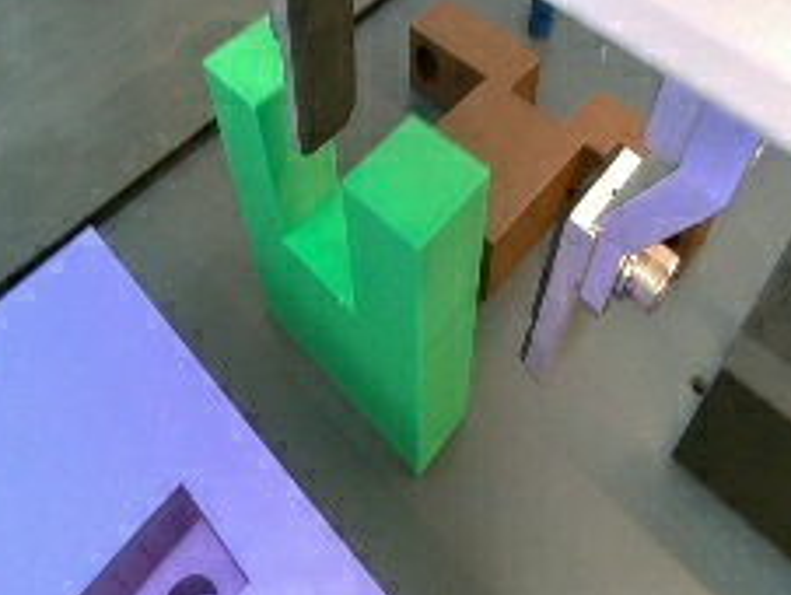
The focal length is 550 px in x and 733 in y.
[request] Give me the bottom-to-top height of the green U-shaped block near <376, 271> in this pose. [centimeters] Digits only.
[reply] 9.9
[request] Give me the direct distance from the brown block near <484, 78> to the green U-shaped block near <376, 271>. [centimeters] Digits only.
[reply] 16.5
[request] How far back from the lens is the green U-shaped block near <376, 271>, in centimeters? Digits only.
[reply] 16.3
